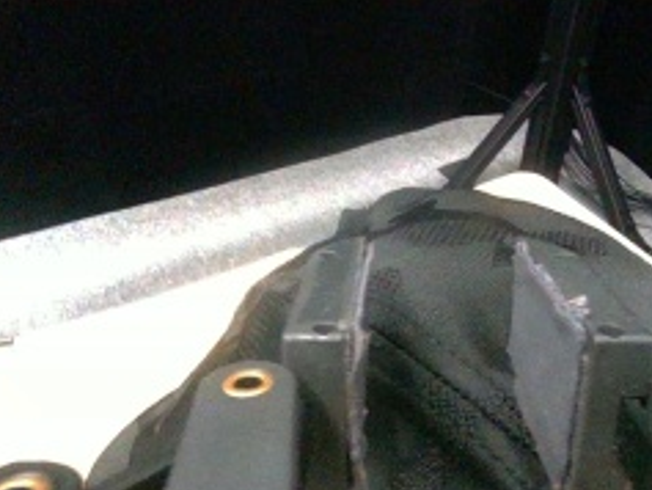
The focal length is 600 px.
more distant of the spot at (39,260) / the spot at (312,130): spot at (312,130)
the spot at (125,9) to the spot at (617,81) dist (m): 1.06
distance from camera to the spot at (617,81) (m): 1.35
